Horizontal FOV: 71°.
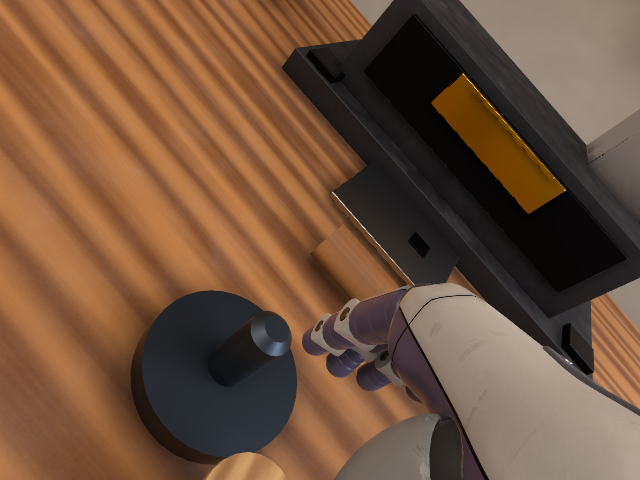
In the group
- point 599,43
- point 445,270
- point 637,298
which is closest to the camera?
point 445,270

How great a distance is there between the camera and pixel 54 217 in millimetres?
297

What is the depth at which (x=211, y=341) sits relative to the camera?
296 mm

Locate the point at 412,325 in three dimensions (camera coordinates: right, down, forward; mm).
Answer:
(25, 23, 123)

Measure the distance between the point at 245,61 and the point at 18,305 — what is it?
15.71 inches

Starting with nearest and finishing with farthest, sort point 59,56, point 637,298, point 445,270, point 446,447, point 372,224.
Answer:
1. point 446,447
2. point 59,56
3. point 372,224
4. point 445,270
5. point 637,298

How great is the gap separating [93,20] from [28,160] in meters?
0.192

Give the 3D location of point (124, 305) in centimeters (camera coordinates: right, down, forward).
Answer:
(-12.8, 4.3, 29.4)

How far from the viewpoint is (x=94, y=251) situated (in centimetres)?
30.2

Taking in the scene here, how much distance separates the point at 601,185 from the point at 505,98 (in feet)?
0.607

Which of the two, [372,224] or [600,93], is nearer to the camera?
[372,224]

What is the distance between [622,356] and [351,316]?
0.833 meters

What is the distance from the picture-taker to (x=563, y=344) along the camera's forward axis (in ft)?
1.901

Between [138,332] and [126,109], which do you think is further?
[126,109]

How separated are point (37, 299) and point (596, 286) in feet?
1.929

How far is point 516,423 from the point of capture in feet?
0.256

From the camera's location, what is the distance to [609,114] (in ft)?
6.562

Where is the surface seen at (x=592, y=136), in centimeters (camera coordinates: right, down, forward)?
(125.2, -47.6, 206.4)

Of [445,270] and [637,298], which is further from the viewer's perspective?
[637,298]

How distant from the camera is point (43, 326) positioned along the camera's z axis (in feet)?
0.848

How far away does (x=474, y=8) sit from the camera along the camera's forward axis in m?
2.075

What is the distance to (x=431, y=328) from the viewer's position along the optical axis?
0.116m

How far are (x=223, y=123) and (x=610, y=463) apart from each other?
44.5 centimetres
